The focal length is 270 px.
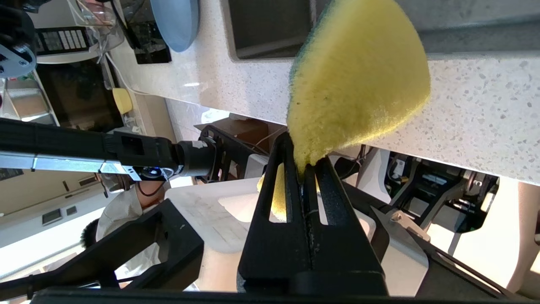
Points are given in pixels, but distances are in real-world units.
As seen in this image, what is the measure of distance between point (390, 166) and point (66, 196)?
3.828m

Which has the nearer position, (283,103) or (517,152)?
(517,152)

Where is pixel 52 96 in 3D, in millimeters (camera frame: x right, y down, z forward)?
(-967, -253, 1195)

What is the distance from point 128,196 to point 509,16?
1404 millimetres

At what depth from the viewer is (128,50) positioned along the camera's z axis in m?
1.020

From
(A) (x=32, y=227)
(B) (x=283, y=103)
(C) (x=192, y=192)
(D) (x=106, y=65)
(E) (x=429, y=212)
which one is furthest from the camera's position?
(A) (x=32, y=227)

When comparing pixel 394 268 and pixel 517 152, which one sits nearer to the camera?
pixel 517 152

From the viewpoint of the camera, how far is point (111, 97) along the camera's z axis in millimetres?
1322

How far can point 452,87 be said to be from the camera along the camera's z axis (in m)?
0.239

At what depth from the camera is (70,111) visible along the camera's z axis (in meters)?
1.246

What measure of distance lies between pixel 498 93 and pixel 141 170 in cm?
54.2

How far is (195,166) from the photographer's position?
2.078ft

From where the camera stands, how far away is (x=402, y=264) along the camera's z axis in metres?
0.351

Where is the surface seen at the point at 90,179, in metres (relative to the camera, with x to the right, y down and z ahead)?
(-2.347, 0.334, 3.523)

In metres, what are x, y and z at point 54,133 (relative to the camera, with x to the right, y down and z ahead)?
(-0.343, -0.032, 0.427)

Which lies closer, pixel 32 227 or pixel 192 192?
pixel 192 192

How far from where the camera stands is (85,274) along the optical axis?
27.9cm

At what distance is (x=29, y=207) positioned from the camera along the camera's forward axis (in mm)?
3171

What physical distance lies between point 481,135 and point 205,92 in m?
0.529

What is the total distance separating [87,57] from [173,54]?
2.225ft

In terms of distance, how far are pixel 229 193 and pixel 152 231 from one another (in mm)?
104

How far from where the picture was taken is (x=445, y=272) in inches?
12.50

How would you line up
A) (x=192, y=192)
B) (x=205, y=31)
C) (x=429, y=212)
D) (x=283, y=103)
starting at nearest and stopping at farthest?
1. (x=192, y=192)
2. (x=283, y=103)
3. (x=205, y=31)
4. (x=429, y=212)
